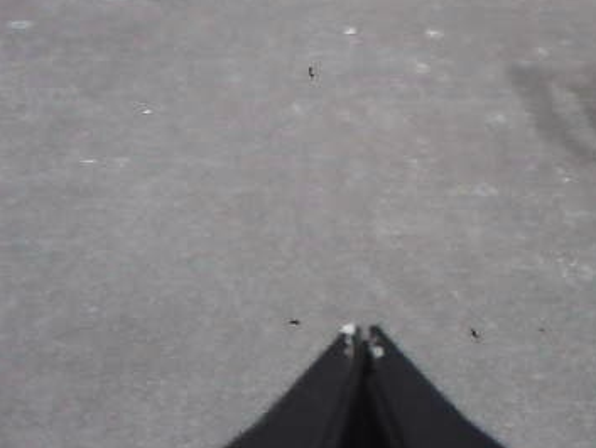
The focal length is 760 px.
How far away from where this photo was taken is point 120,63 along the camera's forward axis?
19.98 inches

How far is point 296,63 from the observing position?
0.520m

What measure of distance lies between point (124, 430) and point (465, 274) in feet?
0.516

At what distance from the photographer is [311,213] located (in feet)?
1.223

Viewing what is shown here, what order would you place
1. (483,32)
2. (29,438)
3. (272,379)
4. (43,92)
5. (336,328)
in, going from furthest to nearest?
(483,32), (43,92), (336,328), (272,379), (29,438)

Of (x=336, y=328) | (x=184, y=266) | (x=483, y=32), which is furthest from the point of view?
(x=483, y=32)

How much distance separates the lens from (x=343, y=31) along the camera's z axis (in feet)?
1.871

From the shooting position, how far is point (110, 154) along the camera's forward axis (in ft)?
1.356

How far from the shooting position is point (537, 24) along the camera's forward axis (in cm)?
59.6

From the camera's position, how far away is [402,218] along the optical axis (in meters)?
0.371

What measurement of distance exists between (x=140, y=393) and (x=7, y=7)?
1.335 ft

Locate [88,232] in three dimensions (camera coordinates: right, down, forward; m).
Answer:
(-0.094, 0.004, 0.357)

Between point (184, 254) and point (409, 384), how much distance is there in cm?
24.7

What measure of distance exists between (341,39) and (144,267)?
0.939 feet

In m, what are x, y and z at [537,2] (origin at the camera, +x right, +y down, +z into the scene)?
(0.205, -0.190, 0.637)

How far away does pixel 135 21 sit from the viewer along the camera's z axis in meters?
0.572

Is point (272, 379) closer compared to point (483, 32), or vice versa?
point (272, 379)

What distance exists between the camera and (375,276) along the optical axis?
1.099ft

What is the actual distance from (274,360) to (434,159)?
0.176 metres

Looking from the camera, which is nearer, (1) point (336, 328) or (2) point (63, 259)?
(1) point (336, 328)

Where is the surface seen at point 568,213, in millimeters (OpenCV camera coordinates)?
(137, -5, 380)

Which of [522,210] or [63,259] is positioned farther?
[522,210]

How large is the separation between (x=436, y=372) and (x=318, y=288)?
0.213ft
